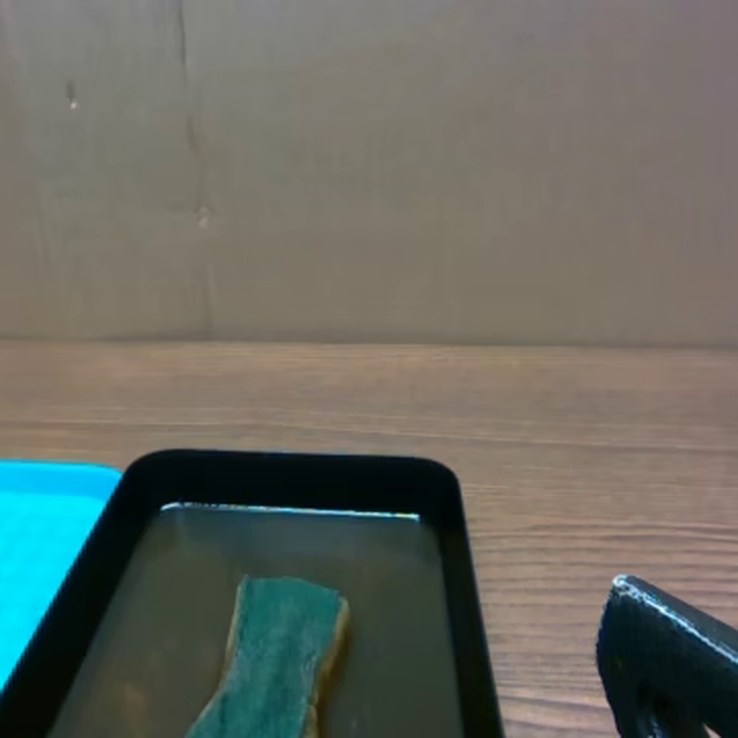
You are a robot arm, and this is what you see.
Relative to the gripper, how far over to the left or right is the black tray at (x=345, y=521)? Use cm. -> For the black tray at (x=345, y=521): 4 cm to the right.
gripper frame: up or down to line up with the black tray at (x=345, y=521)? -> In gripper coordinates, the vertical direction toward the black tray at (x=345, y=521) is down.
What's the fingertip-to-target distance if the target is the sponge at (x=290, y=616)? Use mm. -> 205 mm in a straight line.
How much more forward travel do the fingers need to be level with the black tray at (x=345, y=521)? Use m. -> 0.24 m forward.
